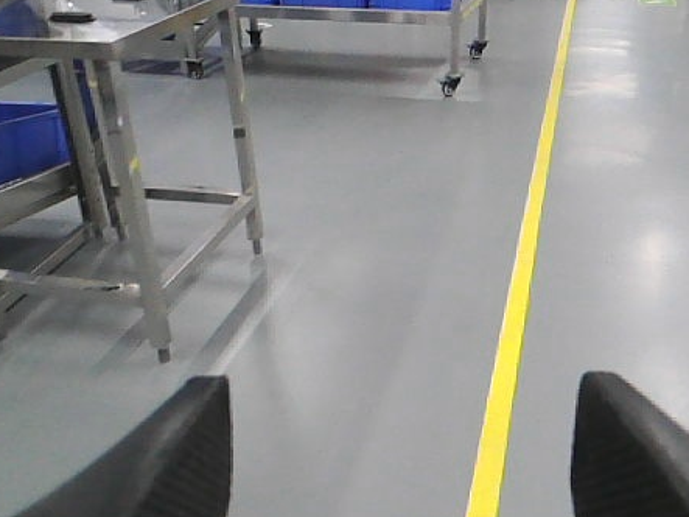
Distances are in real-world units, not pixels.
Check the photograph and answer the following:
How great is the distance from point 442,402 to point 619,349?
488 millimetres

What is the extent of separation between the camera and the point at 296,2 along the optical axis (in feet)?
12.849

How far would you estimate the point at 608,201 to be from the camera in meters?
2.628

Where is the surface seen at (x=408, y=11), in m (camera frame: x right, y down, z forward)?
(0.309, -1.195, 3.694)

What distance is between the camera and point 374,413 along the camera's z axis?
172.4 cm

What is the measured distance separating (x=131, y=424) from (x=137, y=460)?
1757mm

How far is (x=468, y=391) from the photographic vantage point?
1768 millimetres

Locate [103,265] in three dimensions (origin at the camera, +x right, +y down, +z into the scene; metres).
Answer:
(-0.730, 0.020, 2.423)

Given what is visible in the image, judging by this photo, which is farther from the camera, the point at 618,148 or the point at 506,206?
the point at 618,148

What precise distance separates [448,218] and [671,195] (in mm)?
807

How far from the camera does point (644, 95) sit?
362.9cm

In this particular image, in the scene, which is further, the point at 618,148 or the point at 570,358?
the point at 618,148

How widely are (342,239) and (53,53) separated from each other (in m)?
1.099

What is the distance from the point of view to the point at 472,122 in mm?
3419

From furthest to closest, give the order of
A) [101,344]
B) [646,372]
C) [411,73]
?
[411,73] > [101,344] > [646,372]

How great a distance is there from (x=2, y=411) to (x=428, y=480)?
980 millimetres

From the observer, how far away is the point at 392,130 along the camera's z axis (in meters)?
3.365

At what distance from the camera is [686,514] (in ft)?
0.257

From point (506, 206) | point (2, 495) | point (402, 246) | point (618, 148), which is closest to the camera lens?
point (2, 495)

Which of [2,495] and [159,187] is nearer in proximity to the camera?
[2,495]

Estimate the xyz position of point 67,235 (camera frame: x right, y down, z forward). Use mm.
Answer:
(-856, -71, 2480)

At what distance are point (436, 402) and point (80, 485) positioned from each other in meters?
1.700

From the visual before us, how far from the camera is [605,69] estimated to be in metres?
4.046
